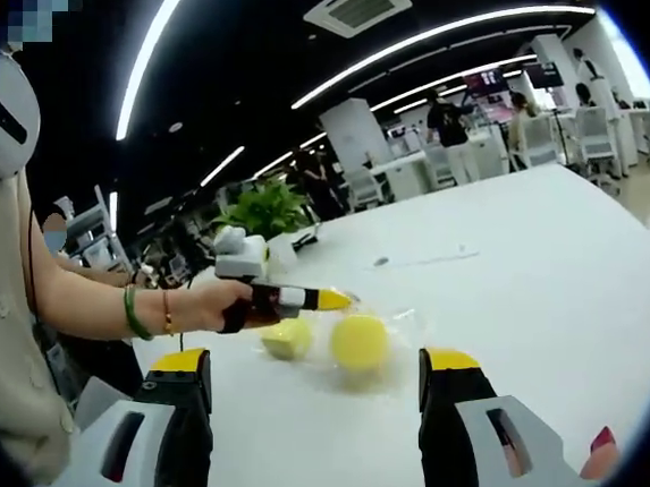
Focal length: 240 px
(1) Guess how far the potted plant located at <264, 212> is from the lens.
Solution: 82.3 centimetres
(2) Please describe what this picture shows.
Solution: The picture shows a white table in an office, with yellow items on it, a person at the left holding a yellow-tipped device, and a plant, chairs and other people in the background.
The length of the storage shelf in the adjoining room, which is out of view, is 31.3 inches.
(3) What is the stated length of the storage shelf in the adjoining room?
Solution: 31.3 inches
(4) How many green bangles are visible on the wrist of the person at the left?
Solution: One
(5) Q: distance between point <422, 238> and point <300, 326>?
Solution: 41.1 centimetres
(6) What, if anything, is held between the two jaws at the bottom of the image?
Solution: Nothing
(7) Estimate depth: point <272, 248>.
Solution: 85.3 centimetres
